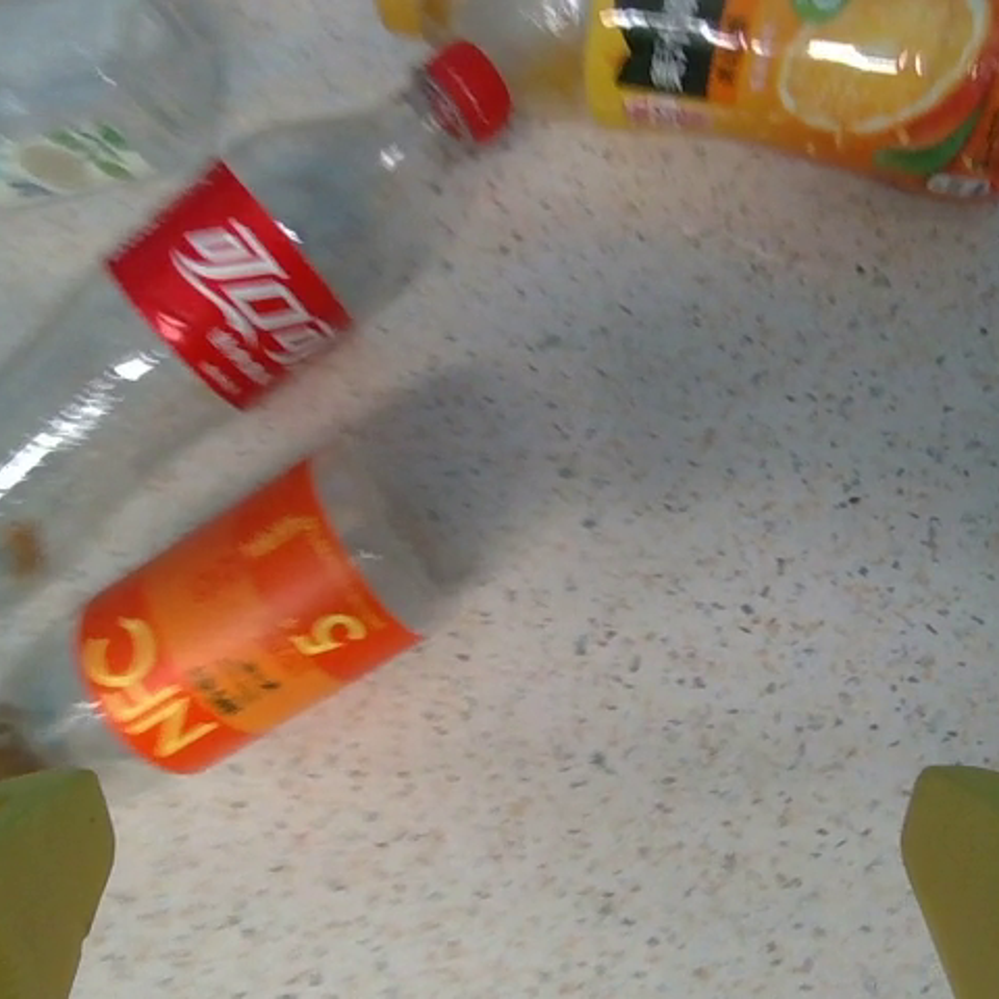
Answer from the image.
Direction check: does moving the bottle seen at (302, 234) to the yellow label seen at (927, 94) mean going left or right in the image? right
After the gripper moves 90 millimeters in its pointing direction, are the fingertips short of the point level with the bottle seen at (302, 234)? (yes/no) yes
